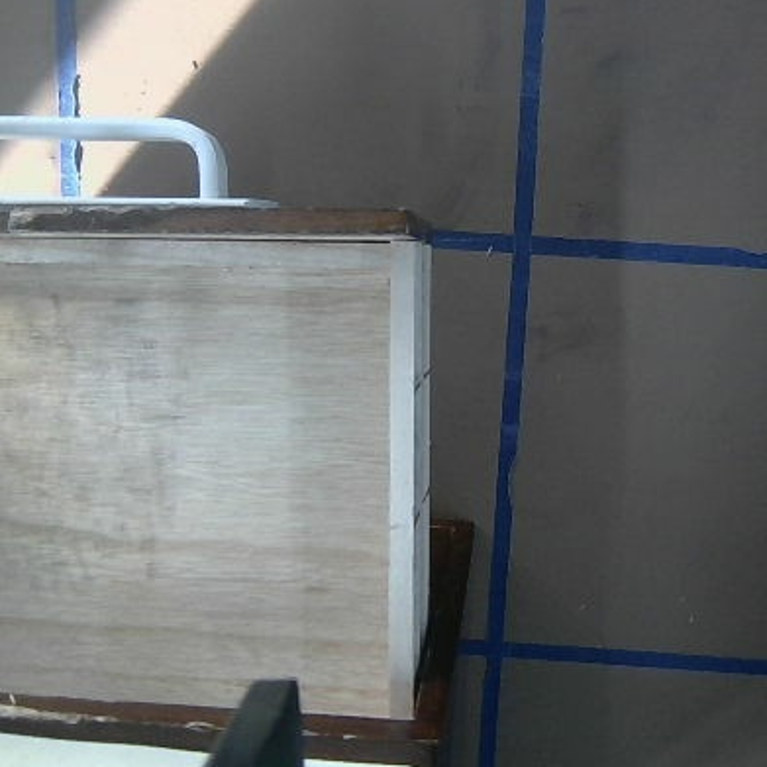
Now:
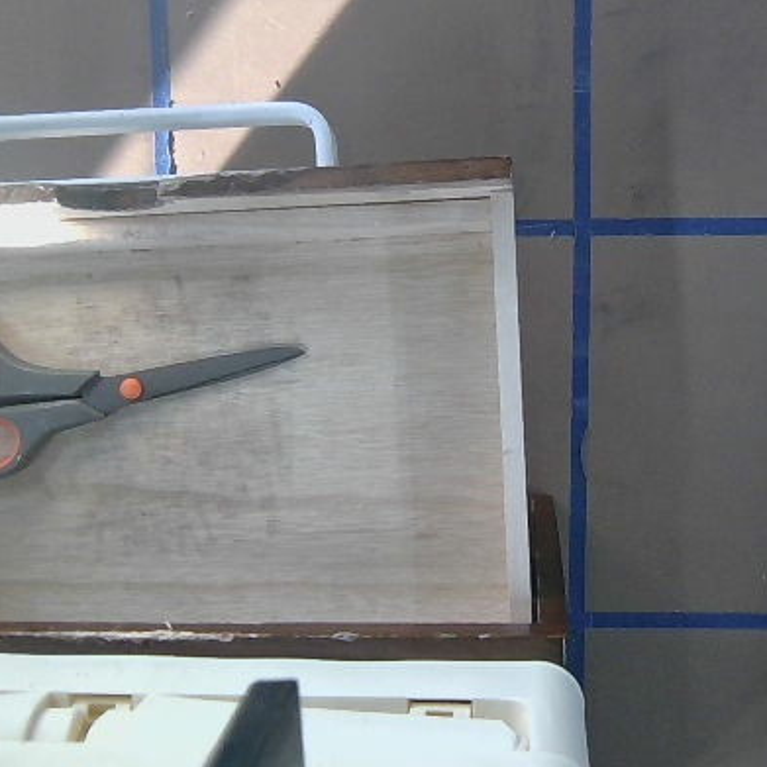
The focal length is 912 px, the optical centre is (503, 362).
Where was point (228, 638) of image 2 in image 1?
[74, 720]
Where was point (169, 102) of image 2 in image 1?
[76, 78]
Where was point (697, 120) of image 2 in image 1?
[654, 136]
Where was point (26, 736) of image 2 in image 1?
out of view
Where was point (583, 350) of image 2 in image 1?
[516, 375]
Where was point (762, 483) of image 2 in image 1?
[696, 525]
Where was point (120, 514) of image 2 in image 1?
out of view
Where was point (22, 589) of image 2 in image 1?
out of view
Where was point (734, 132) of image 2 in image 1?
[694, 151]
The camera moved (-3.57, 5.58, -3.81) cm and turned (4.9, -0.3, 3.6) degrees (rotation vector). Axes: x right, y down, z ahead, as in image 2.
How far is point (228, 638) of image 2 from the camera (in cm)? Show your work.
In image 1: (74, 720)
Lens distortion: small
Corrected for the turn = (74, 720) rotated by (-4.9, 0.3, -3.6) degrees = (90, 840)
Shift in y = 840 − 638 = 202 px
Pixels from centre = 840 − 362 = 478 px
Depth = (focal length × move down − pixels from centre × move ahead) ÷ shift = (912 × 5.58 − 478 × (-3.81)) ÷ 202 = (5088.96 − (-1821.18)) ÷ 202 = 6910.14 ÷ 202 = 34.2 cm
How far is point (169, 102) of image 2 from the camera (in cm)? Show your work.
In image 1: (76, 78)
Lens distortion: small
Corrected for the turn = (76, 78) rotated by (-4.9, 0.3, -3.6) degrees = (77, 188)
Shift in x = 77 − 169 = -92 px
Pixels from centre = 77 − 503 = -426 px
Depth = (focal length × move right − pixels from centre × move ahead) ÷ shift = (912 × (-3.57) − (-426) × (-3.81)) ÷ (-92) = (-3255.84 − 1623.06) ÷ (-92) = -4878.9 ÷ (-92) = 53.0 cm
